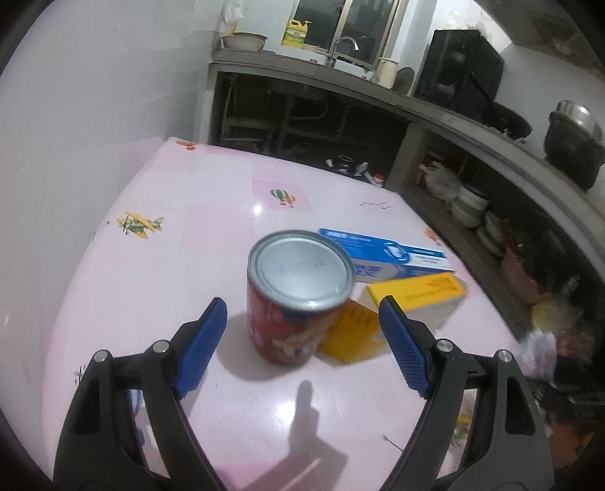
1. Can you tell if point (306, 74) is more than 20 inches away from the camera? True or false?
true
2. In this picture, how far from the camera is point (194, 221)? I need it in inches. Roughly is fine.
11 inches
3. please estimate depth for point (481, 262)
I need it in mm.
663 millimetres
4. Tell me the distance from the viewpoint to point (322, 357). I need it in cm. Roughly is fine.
18 centimetres
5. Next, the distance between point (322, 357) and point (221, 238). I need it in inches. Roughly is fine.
7 inches
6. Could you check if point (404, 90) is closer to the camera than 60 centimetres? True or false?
false
